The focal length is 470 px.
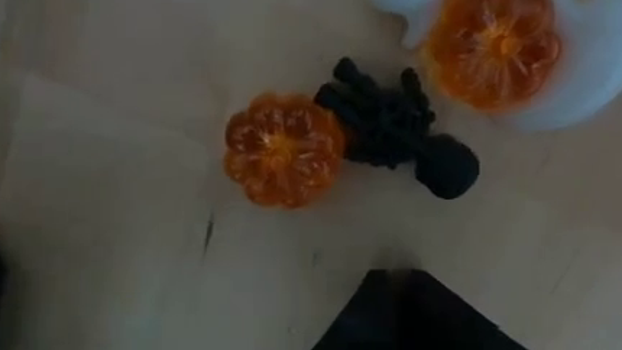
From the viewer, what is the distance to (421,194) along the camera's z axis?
9.6 cm

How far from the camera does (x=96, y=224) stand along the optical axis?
0.101m

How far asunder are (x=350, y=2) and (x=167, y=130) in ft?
0.139

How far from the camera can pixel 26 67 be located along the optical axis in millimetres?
92

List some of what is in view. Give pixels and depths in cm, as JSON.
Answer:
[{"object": "orange pumpkin", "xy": [284, 149], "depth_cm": 8.4}, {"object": "black spider", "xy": [391, 123], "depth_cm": 8.3}]

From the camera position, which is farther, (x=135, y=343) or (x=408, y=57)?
(x=135, y=343)

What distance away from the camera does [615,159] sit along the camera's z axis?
0.092 meters

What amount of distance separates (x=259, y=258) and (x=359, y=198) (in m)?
0.025

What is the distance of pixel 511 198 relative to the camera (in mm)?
96

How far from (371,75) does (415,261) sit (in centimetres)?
4.1

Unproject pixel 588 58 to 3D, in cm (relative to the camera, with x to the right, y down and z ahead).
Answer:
(4.8, -2.0, 8.0)

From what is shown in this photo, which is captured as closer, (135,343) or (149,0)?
(149,0)

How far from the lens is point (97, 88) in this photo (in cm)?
9.3

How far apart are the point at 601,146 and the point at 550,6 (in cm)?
3.3

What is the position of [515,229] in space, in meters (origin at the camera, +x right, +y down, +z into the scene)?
(0.044, 0.012, 0.098)

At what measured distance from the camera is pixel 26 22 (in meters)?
0.090

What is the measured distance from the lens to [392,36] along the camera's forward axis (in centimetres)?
8.7
